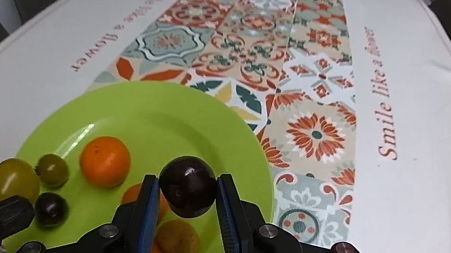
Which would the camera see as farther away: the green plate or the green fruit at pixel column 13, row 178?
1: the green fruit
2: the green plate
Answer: 2
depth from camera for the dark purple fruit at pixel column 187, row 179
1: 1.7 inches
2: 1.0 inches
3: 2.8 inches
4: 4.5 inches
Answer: 4
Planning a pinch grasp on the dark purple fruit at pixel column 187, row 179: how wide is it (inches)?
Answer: 1.0 inches
